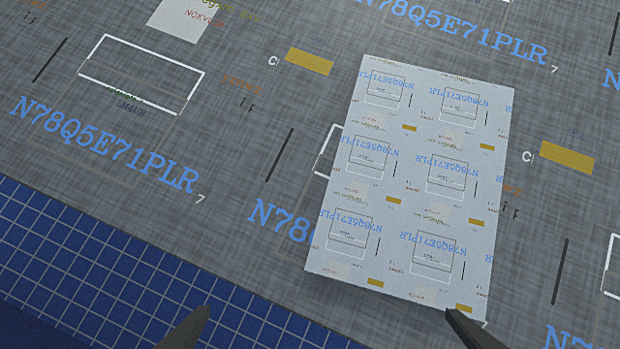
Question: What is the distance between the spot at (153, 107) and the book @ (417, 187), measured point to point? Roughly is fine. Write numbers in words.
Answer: Eleven inches

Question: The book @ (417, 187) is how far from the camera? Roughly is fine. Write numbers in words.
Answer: Fourteen inches

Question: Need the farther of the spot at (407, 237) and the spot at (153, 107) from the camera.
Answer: The spot at (153, 107)

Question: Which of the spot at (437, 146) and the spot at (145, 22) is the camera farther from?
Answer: The spot at (145, 22)

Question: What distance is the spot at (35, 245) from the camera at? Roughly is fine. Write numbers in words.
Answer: Forty-four inches

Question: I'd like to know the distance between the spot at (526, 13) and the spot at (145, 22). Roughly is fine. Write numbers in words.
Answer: Seventeen inches

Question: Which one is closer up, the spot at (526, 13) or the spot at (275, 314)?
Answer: The spot at (526, 13)

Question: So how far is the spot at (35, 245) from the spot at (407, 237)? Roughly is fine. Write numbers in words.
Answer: Forty-eight inches

